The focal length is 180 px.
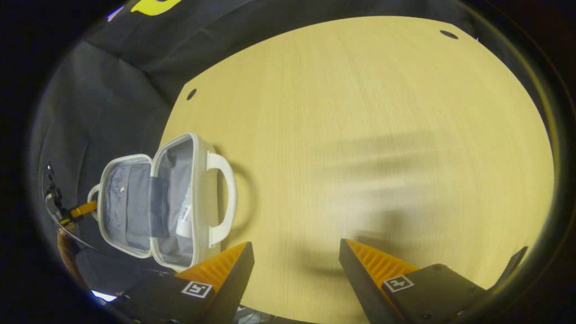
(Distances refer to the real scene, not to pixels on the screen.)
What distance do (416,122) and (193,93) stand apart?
63.6 cm

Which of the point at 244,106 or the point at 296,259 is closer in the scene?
the point at 296,259

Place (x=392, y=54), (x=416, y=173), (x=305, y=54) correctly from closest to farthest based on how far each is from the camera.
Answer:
(x=416, y=173), (x=392, y=54), (x=305, y=54)

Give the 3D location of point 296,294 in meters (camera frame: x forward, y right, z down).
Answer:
(0.193, 0.010, 0.222)

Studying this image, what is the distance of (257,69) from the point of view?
0.385 metres

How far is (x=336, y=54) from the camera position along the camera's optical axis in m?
0.295

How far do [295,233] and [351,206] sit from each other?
0.284 ft

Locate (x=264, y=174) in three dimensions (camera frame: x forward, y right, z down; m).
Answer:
(0.277, -0.037, 0.023)

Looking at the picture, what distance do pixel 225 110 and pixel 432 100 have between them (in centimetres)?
41.8

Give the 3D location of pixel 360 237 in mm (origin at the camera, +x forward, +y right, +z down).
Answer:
(187, 90, 106)

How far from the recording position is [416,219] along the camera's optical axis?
16.3 cm

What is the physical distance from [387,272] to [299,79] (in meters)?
0.353

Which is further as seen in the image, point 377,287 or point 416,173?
point 416,173

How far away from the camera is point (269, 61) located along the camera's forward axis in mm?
377

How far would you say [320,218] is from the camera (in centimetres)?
21.7

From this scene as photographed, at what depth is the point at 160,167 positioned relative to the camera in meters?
0.326

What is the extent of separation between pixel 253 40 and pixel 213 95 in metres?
0.376

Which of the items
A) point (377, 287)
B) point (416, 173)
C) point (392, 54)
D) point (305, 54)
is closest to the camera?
point (377, 287)

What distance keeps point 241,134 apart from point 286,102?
11.0cm

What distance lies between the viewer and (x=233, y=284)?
82 mm

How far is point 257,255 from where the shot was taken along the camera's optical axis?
24.2 centimetres

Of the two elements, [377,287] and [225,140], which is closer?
[377,287]

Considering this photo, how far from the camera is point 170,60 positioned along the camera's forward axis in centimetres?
58.6
